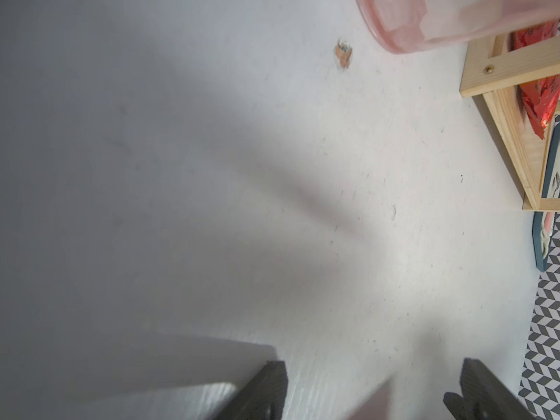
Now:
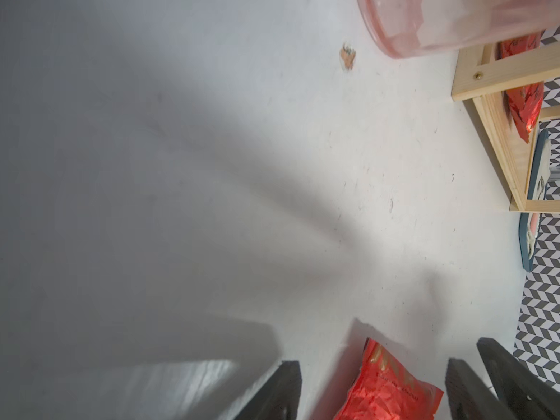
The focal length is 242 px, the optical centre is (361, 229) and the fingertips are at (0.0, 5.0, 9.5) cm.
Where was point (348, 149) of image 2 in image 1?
[345, 155]
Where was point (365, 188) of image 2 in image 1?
[365, 196]
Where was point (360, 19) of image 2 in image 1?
[357, 13]
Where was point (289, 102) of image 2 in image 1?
[277, 108]
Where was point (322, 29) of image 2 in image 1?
[315, 26]
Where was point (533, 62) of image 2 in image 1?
[550, 53]
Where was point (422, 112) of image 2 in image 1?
[427, 111]
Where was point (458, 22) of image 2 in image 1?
[466, 11]
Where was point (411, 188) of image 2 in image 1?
[416, 193]
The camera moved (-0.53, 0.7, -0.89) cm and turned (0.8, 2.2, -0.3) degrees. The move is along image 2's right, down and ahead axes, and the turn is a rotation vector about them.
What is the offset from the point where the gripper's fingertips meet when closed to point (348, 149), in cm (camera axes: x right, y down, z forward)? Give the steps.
In image 1: (345, 155)
Lens distortion: small
Corrected for the turn = (345, 155) rotated by (-0.8, -2.2, 0.3) degrees = (336, 158)
Parallax in x = 336 - 348 = -12 px
Pixels from centre = 336 - 361 = -25 px
Depth = (focal length * move right - pixels from centre * move ahead) / parallax = (242 * (-0.53) - (-25) * (-0.89)) / (-12) = (-128.26 - 22.25) / (-12) = -150.51 / (-12) = 12.5 cm
Right of the camera ≈ -0.6 cm
Down from the camera ≈ -3.9 cm
Offset = (right, down, depth) - fingertips = (-0.6, -3.9, 12.5) - (0.0, 5.0, 9.5) = (-0.6, -8.9, 3.0) cm
Between the fingers? no
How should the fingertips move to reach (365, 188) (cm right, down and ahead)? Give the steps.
In image 1: (365, 196)
Lens distortion: small
Corrected for the turn = (365, 196) rotated by (-0.8, -2.2, 0.3) degrees = (356, 199)
Parallax in y = 199 - 188 = 11 px
Pixels from centre = 199 - 229 = -30 px
Depth = (focal length * move down - pixels from centre * move ahead) / parallax = (242 * 0.7 - (-30) * (-0.89)) / 11 = (169.4 - 26.7) / 11 = 142.7 / 11 = 13.0 cm
Right of the camera = (x - centre x) * depth / focal length = (365 - 361) * 13.0 / 242 = 0.2 cm
Down from the camera = (y - centre y) * depth / focal length = (188 - 229) * 13.0 / 242 = -2.2 cm
Offset = (right, down, depth) - fingertips = (0.2, -2.2, 13.0) - (0.0, 5.0, 9.5) = (0.2, -7.2, 3.5) cm
Between the fingers? no
